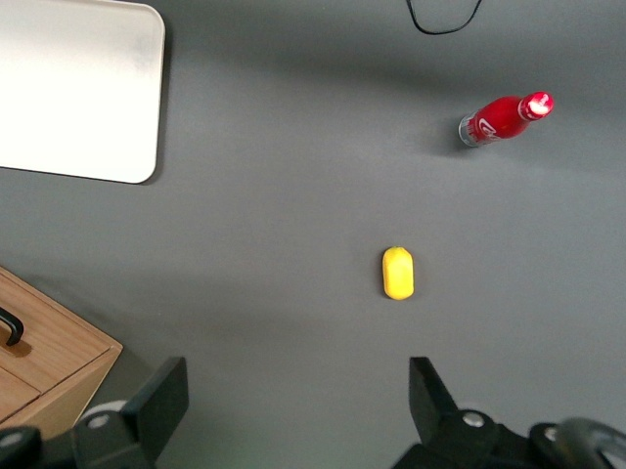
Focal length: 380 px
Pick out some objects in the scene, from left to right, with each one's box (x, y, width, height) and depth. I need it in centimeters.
white tray: [0, 0, 164, 183], 57.9 cm
wooden drawer box: [0, 268, 122, 171], 49.1 cm
yellow block: [382, 246, 32, 54], 56.0 cm
red bottle: [459, 92, 95, 55], 44.0 cm

